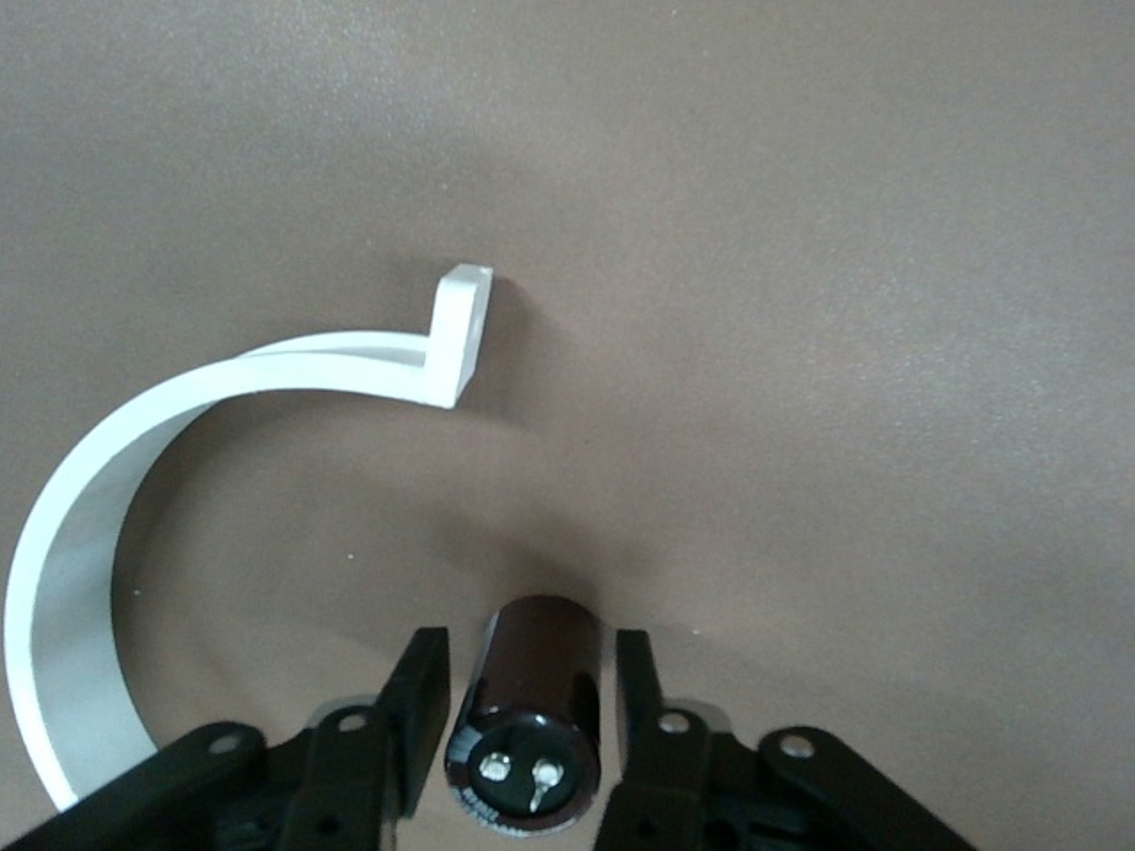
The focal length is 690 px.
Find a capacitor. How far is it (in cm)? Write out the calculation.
Pixel: (532, 708)
Opposite edges: (460, 714), (600, 714)
Apparent size = 600 - 460 = 140 px
True size ≈ 2.7 cm
Depth = focal length · true size / apparent size = 690 · 2.7 / 140 = 13.3 cm
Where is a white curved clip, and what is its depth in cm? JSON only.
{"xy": [105, 461], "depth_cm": 13.9}
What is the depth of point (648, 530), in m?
0.16
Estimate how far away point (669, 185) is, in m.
0.14
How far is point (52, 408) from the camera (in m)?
0.16
